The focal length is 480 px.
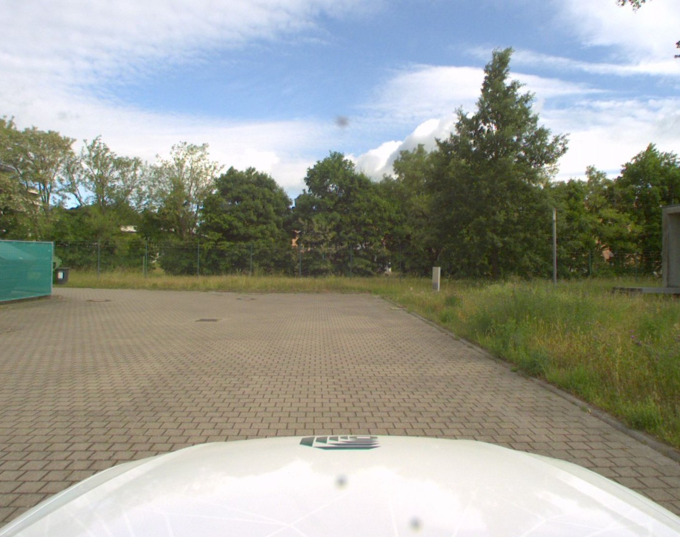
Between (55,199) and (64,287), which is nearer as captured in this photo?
(64,287)

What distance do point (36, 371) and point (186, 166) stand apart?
3880cm

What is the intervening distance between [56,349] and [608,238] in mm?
43234

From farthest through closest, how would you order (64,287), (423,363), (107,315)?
1. (64,287)
2. (107,315)
3. (423,363)

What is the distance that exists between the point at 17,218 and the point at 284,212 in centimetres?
2125

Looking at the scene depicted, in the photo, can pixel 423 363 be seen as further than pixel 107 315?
No

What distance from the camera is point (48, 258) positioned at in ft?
53.7

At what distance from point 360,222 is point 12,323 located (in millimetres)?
30660

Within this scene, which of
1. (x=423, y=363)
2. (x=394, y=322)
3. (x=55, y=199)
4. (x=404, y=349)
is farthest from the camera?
(x=55, y=199)

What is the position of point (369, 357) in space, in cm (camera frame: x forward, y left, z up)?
(766, -46, -140)

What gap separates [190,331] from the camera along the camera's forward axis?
34.8ft

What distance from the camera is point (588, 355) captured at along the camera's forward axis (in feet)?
19.7

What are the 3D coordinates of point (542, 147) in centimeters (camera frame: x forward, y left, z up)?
(2457, -1044, 616)

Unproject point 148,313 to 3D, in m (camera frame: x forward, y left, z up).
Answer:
(14.02, 5.69, -1.32)

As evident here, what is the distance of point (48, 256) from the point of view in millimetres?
16362

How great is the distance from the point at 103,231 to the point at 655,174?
49075 mm

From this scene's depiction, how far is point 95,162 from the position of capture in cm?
3881

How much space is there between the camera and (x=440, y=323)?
36.2 ft

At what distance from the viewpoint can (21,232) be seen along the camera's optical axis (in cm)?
3810

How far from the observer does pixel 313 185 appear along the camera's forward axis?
4107 centimetres

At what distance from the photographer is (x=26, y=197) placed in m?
38.7

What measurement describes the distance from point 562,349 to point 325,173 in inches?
1424

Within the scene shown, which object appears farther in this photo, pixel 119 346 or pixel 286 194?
pixel 286 194
